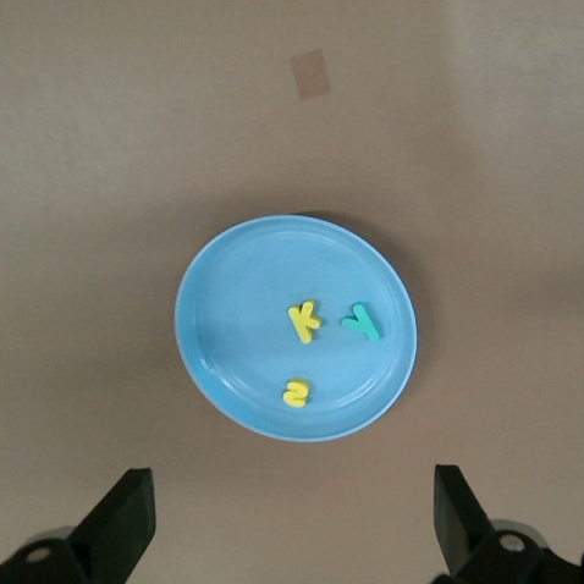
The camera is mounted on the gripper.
Input: how far till the fingertips are even with the blue plate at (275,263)
Give it in centimetres.
Output: About 22.4 cm, forward only.
Input: gripper cam: up or down to line up with the blue plate?
Output: The answer is up.
Input: For alignment with the blue plate, would you move the gripper left or right?
Output: Hmm, left.
